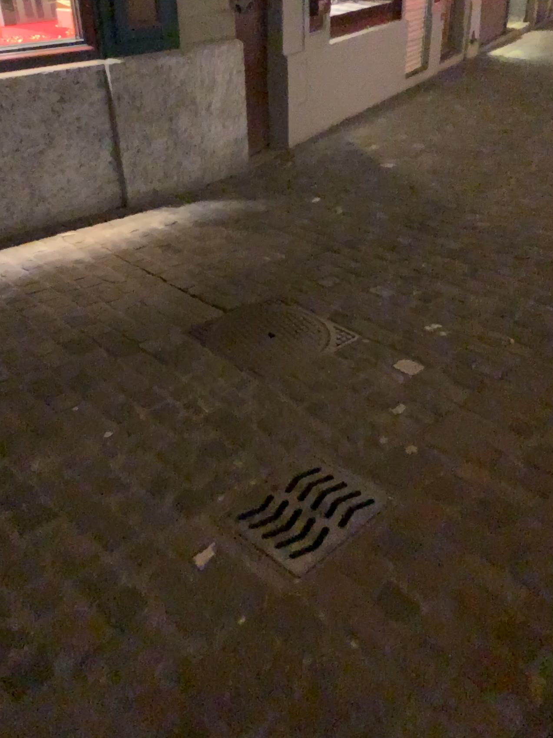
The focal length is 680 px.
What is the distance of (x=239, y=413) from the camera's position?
2253 millimetres

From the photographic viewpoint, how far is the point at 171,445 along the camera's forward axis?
2.10 m

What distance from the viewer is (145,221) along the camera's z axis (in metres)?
3.83

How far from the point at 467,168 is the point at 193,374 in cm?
311

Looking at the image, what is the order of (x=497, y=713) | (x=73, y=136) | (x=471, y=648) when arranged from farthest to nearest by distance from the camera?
(x=73, y=136) > (x=471, y=648) > (x=497, y=713)

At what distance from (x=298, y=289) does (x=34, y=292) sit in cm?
118

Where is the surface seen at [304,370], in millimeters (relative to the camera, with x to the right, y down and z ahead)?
(103, 7, 2486)

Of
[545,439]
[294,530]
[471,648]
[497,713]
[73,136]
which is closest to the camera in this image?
[497,713]

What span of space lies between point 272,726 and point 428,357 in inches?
61.0

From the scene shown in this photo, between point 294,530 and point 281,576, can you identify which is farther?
point 294,530

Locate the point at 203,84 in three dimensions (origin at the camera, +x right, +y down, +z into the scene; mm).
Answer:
(-438, -1714, 4058)

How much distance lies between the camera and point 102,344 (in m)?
2.63

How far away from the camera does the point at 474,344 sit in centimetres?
264

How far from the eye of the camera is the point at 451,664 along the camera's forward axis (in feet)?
4.72

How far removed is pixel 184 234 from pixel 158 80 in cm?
92

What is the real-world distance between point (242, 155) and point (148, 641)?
3.82 metres

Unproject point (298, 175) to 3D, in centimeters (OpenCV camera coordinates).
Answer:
(15, -130, 453)

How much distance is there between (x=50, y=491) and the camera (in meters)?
1.92

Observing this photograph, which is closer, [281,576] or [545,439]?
[281,576]

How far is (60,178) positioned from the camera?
3617mm

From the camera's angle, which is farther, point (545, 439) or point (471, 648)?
point (545, 439)

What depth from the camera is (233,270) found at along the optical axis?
10.6 ft

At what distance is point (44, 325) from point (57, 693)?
5.52ft
